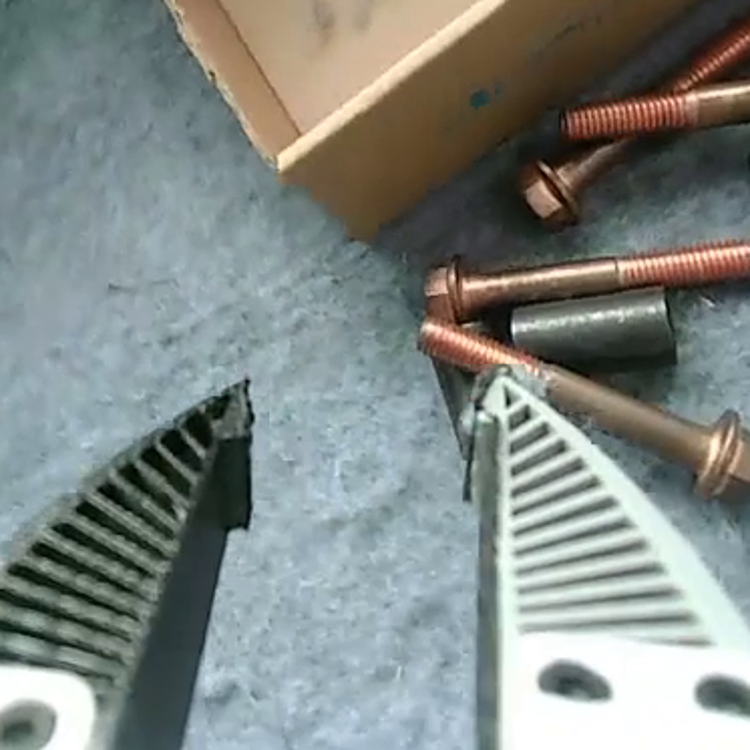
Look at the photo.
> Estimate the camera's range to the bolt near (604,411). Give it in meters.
Measured from the camera, the bolt near (604,411) is 0.196 m away.
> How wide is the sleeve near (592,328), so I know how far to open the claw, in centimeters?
The sleeve near (592,328) is roughly 1.5 cm across.
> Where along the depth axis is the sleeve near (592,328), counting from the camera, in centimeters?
The sleeve near (592,328) lies at roughly 20.1 cm from the camera.
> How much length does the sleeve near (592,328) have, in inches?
Judging from the image, the sleeve near (592,328) is about 1.3 in long.
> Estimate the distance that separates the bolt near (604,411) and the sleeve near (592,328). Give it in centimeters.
The vector from the bolt near (604,411) to the sleeve near (592,328) has a length of 1.8 cm.
